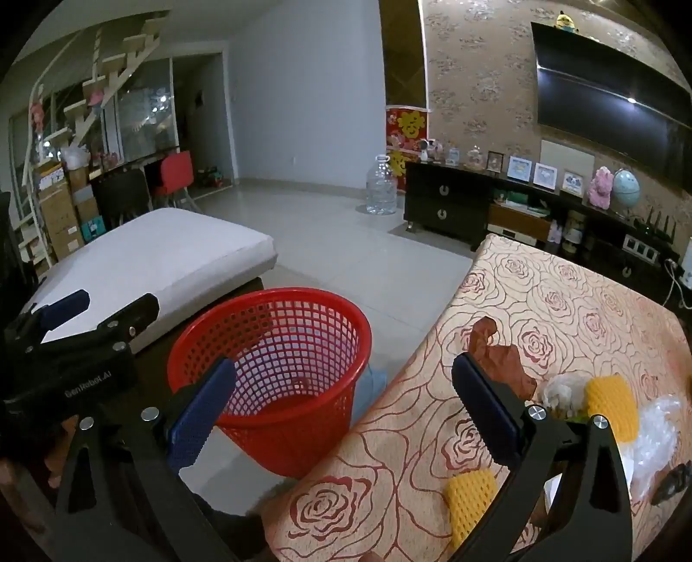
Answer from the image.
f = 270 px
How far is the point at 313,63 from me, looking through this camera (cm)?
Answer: Around 181.5 cm
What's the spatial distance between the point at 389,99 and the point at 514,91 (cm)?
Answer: Around 92.4 cm
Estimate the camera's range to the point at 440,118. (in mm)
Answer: Around 1482 mm
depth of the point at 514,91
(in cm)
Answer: Around 105.7 cm
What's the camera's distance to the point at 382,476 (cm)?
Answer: Around 19.0 cm
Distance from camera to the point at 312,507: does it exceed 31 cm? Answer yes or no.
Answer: No
